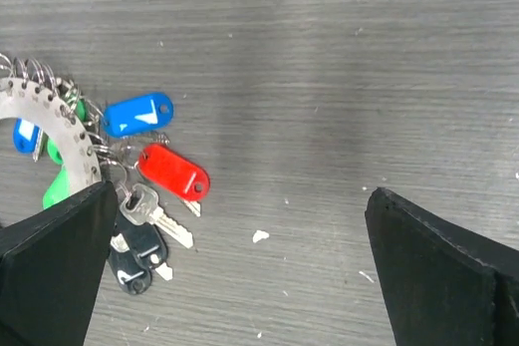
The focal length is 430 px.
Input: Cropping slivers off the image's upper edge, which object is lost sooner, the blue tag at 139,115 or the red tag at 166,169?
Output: The blue tag
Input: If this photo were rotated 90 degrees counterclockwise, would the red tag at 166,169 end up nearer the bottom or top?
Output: Bottom
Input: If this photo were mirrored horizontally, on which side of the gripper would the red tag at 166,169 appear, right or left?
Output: Right
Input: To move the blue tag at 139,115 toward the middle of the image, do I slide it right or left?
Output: Right
